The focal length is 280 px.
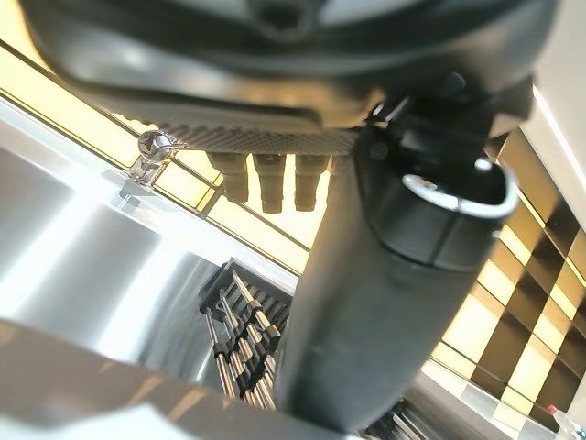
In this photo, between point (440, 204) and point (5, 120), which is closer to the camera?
point (440, 204)

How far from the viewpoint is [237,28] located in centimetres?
4.2

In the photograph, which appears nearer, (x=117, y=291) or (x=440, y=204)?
(x=440, y=204)

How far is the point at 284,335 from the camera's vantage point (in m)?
0.099

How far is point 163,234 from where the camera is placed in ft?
1.318

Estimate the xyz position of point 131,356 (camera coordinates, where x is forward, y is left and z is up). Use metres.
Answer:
(0.399, 0.249, -0.175)

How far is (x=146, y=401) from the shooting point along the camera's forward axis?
0.069 metres

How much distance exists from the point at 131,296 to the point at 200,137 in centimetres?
40.1

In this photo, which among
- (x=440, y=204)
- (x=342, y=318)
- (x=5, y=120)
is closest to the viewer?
(x=440, y=204)

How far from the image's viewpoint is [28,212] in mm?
334

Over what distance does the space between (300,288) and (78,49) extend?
0.222 ft

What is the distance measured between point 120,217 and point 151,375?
1.190 ft

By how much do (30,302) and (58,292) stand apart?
0.030 metres

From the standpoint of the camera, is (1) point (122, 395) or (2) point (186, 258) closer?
(1) point (122, 395)

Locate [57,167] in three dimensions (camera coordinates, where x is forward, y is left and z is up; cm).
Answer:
(34.6, 31.0, 8.3)

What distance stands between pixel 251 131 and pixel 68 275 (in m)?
0.417

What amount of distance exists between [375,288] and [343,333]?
0.74 inches

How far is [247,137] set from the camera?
7.2 centimetres

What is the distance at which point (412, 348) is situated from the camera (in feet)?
0.229

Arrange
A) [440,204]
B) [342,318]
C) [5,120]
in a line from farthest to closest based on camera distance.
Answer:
[5,120] > [342,318] > [440,204]

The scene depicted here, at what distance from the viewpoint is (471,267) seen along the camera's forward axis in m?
0.055

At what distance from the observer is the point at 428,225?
0.049m

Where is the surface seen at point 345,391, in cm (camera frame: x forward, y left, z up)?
(8.2, -1.2, -4.7)
